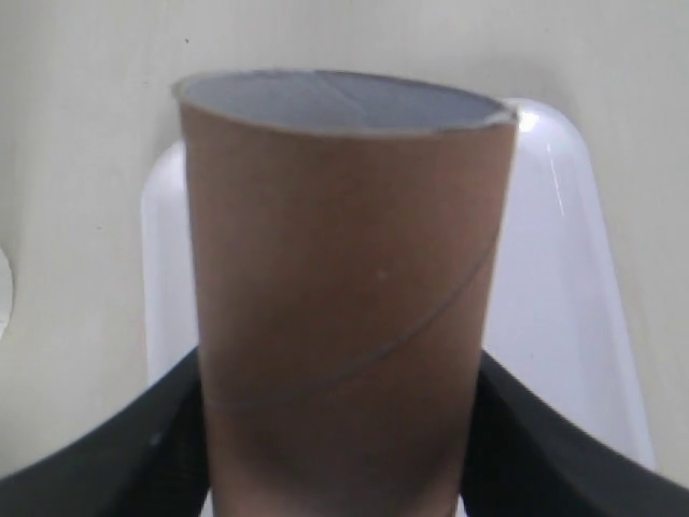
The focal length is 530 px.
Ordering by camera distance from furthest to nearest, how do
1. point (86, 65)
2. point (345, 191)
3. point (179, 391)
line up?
point (86, 65), point (179, 391), point (345, 191)

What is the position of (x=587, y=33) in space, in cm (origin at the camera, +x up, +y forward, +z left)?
(9.8, 25.8, -11.8)

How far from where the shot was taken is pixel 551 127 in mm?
240

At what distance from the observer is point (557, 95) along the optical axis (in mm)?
251

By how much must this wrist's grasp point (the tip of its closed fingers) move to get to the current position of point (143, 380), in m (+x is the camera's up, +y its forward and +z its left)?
(-0.028, 0.104, 0.083)

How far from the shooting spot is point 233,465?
3.52 inches

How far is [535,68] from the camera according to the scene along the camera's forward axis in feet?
0.834

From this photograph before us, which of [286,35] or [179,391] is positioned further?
[286,35]

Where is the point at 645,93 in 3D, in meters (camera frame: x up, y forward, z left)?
(0.068, 0.253, -0.143)

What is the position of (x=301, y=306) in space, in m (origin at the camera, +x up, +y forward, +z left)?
(-0.010, 0.074, 0.006)

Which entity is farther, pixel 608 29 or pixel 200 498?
pixel 608 29

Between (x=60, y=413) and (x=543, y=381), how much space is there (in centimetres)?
20.0

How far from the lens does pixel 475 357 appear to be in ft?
0.342

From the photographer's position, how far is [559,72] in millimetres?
254

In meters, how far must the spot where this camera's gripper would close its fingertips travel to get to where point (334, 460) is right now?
0.038

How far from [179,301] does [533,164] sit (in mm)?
168

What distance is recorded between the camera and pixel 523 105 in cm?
24.1

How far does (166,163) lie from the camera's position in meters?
0.235

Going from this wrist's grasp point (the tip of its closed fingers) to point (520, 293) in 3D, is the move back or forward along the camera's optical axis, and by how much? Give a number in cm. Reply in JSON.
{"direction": "forward", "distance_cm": 11.0}

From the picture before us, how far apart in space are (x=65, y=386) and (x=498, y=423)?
7.79 inches

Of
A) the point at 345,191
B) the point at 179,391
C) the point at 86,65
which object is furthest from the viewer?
the point at 86,65

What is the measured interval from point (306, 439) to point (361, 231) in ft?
0.113

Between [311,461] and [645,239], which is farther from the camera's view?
[645,239]

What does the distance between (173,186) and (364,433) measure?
0.592 feet

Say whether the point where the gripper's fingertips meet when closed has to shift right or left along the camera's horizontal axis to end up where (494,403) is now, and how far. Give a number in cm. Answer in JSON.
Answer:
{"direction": "right", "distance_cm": 2.6}

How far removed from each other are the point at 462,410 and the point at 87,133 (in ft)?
0.715

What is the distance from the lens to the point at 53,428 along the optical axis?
0.220 meters
